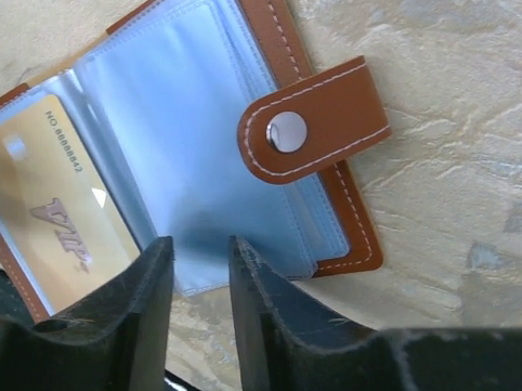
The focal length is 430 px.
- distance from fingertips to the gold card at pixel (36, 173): 0.071 metres.
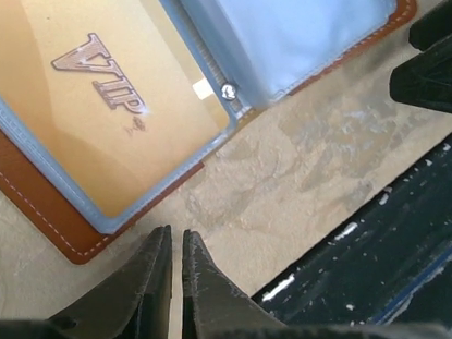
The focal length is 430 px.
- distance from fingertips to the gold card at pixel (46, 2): 0.084 metres.
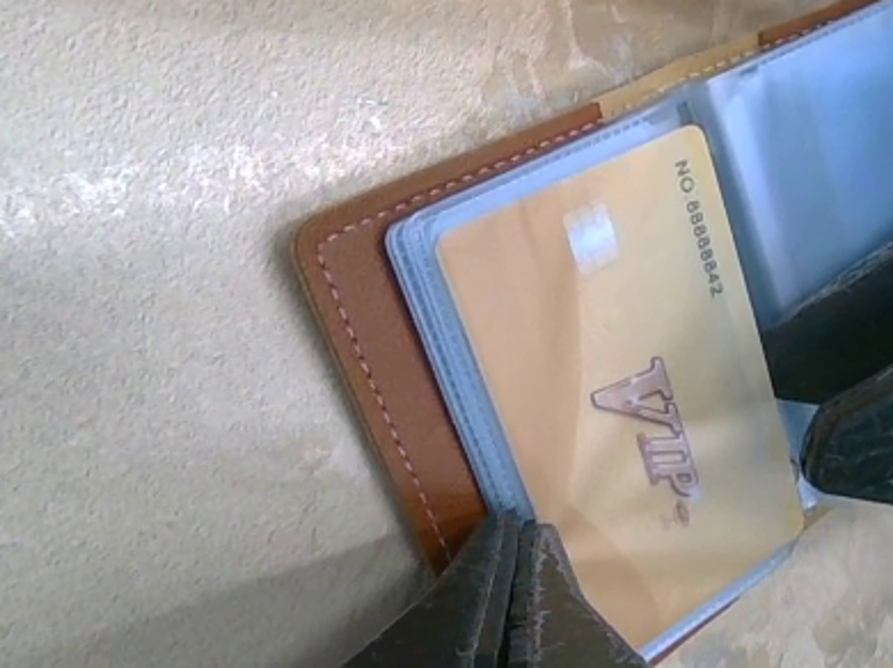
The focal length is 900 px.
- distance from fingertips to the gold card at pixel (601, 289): 0.044 metres.
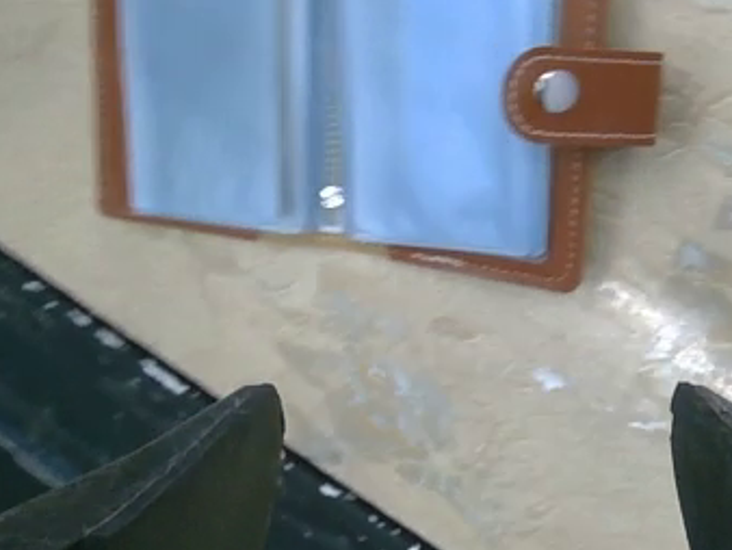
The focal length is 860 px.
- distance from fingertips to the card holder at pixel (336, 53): 0.120 metres.
